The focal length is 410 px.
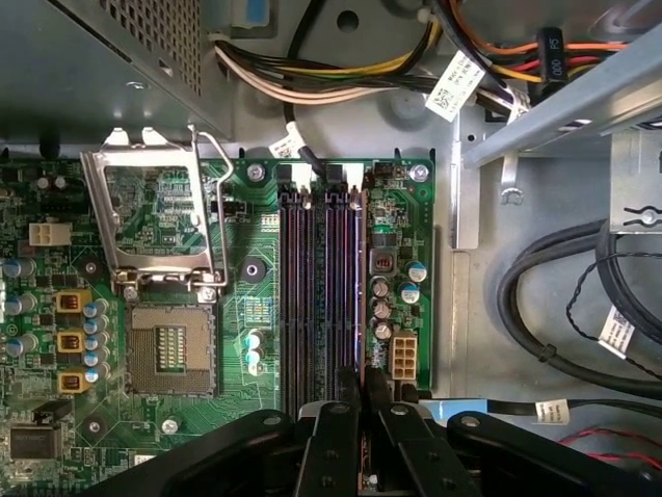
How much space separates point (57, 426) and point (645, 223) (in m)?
0.26

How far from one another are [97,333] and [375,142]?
6.09 inches

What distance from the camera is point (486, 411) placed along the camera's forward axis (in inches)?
6.66

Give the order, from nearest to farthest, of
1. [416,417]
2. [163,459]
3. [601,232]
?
[163,459], [416,417], [601,232]

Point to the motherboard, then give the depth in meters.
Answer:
(260, 301), 0.186 meters

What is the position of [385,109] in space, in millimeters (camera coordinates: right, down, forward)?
(25, -64, 191)

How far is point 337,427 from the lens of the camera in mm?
105

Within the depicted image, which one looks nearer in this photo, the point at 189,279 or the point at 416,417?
the point at 416,417

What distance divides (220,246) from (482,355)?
5.32 inches

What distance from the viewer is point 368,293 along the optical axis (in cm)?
17.9

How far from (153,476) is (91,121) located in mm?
133

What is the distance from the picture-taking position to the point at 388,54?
18.9 centimetres

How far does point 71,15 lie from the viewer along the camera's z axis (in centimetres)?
8.0

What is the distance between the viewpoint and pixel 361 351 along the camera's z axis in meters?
0.17

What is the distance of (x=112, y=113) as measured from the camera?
145 millimetres

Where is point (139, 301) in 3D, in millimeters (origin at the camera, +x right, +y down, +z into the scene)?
(-87, 24, 187)

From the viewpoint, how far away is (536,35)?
0.16 m

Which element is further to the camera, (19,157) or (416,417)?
(19,157)
